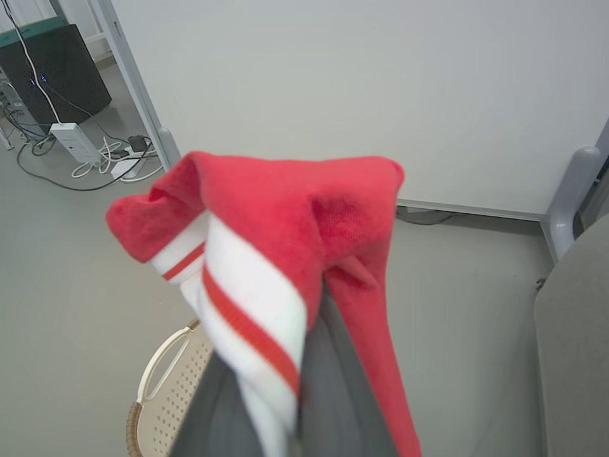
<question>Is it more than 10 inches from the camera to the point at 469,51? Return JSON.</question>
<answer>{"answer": true}</answer>
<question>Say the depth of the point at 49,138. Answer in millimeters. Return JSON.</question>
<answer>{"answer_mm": 1547}</answer>
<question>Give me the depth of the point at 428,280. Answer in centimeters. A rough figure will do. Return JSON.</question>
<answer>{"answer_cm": 67}</answer>
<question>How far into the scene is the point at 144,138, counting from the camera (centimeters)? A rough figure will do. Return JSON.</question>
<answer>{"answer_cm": 128}</answer>
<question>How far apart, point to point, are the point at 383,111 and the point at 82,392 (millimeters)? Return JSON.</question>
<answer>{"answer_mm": 802}</answer>
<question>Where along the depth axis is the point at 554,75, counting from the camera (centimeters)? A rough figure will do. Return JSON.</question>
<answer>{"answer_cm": 50}</answer>
